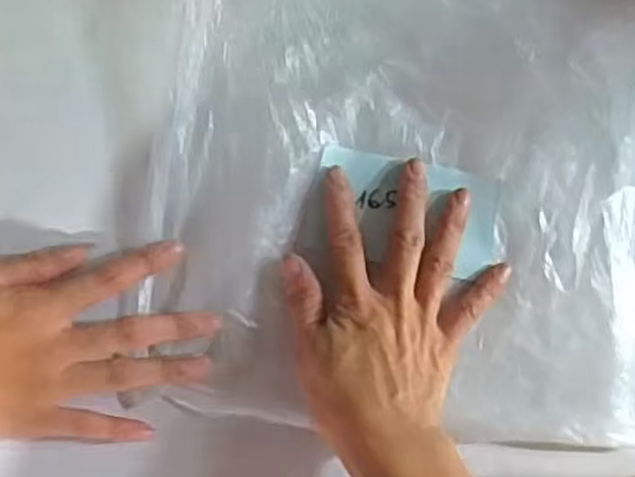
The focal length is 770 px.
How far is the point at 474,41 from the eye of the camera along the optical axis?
0.44m

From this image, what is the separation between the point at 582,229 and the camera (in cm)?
44.2

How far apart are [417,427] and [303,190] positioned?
0.14 metres

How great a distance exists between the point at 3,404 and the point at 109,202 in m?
0.12

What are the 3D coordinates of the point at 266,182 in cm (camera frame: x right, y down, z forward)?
(-2.7, -3.0, 42.2)

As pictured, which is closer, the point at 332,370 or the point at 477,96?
the point at 332,370

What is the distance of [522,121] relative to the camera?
437 mm

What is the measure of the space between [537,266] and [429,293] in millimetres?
74

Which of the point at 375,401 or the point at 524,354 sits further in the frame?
the point at 524,354

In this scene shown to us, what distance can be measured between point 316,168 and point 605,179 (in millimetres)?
168

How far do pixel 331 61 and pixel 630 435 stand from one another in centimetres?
27.0

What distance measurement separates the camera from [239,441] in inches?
16.41

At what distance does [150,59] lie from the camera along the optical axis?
1.391ft

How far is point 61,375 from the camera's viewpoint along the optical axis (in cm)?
38.6

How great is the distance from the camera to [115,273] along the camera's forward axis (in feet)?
1.31

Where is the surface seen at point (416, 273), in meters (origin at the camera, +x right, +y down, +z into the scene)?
(0.053, 0.019, 0.411)

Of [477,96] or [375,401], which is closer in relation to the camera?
[375,401]

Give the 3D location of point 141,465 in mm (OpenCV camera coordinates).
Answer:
(-93, 120, 413)

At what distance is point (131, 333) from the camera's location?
0.39 m

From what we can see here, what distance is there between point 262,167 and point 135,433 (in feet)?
0.51

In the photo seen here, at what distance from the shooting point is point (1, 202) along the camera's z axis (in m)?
0.42
